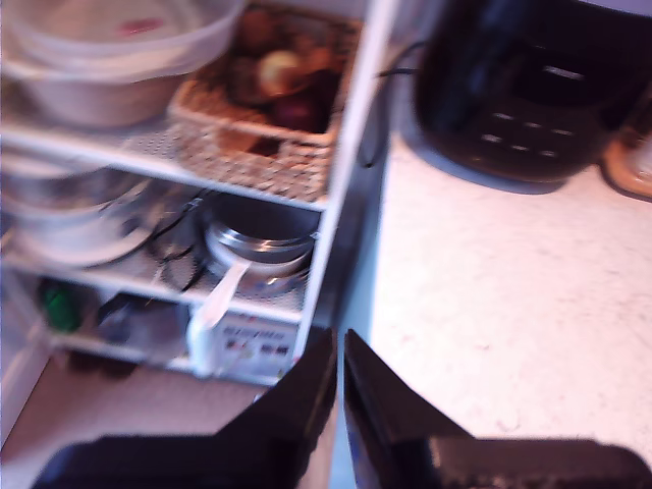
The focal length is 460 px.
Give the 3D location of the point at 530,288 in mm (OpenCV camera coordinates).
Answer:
(196, 44, 460)

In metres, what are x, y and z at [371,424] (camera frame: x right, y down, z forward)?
(0.007, 0.033, 0.085)

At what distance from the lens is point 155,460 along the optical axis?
5.4cm

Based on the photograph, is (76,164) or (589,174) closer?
(589,174)

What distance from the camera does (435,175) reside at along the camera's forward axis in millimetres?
551

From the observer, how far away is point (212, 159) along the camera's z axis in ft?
1.911

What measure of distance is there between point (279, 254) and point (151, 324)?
0.417 meters

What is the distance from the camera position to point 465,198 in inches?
20.96

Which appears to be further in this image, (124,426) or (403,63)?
(124,426)

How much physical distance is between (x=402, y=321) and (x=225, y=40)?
457 millimetres

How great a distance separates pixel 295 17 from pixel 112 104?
306 mm

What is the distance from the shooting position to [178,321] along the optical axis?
1019mm

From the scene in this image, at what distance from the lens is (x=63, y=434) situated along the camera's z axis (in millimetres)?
1128

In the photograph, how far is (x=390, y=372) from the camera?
0.338ft

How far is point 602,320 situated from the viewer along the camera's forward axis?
446 mm

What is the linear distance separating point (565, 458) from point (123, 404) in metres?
1.319

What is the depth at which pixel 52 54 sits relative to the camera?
534 millimetres

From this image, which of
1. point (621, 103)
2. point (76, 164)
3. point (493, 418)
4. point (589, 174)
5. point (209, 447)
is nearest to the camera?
point (209, 447)

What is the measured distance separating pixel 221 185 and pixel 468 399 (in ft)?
1.350

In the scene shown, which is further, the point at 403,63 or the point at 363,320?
the point at 403,63

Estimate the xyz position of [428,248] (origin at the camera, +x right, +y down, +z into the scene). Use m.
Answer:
(0.099, 0.004, 0.478)

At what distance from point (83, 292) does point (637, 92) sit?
1080 mm

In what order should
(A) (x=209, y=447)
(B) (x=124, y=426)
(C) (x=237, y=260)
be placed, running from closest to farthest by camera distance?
(A) (x=209, y=447) → (C) (x=237, y=260) → (B) (x=124, y=426)
